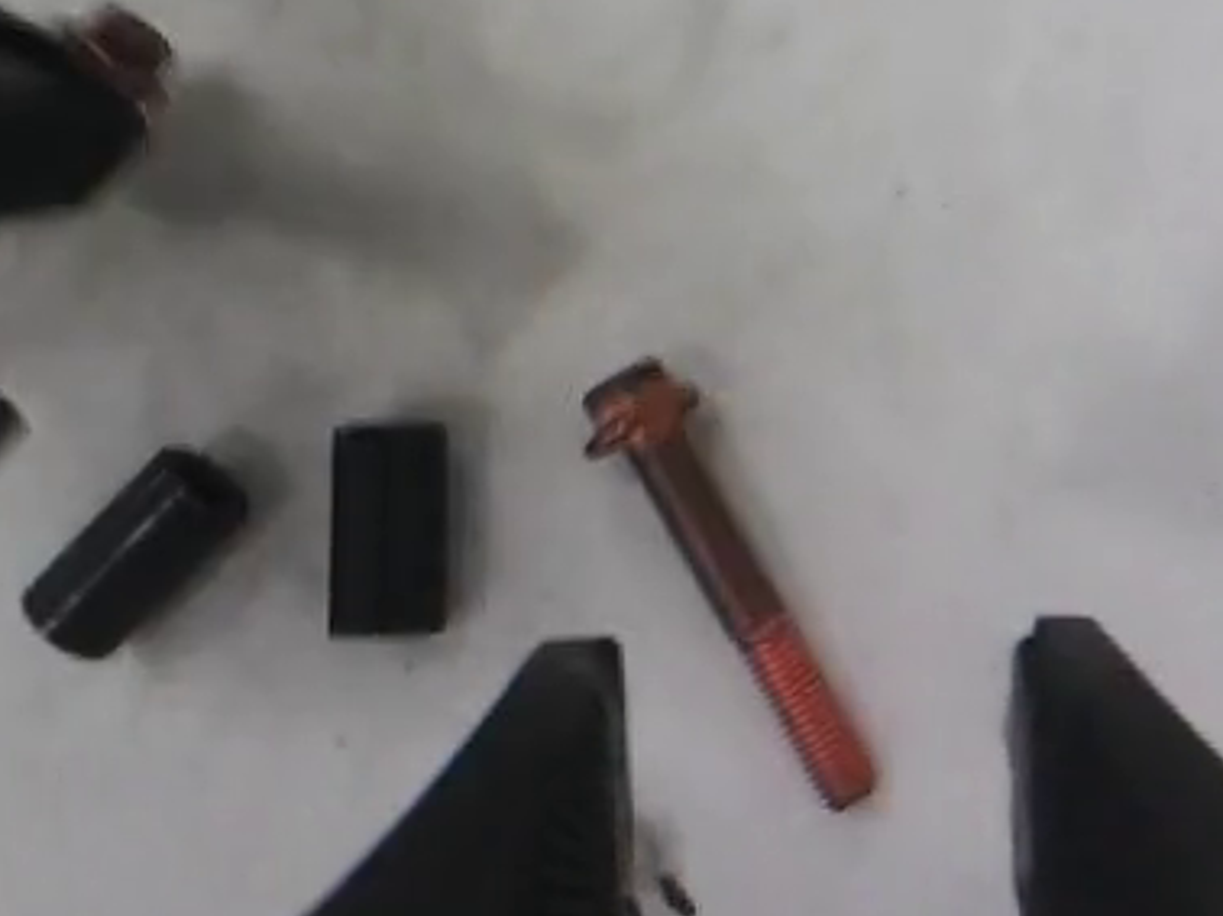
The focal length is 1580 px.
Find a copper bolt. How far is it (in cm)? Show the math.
Position in the image: (639, 412)
Edge pixels: (618, 376), (834, 807)
Span in pixels = sqrt((834 - 618)^2 + (807 - 376)^2) = 482 px
Actual span ≈ 6.9 cm
Depth = focal length * actual span / span in pixels = 1580 * 6.9 / 482 = 22.6 cm
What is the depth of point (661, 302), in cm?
24.1
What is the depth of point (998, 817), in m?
0.225
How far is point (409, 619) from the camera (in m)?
0.236
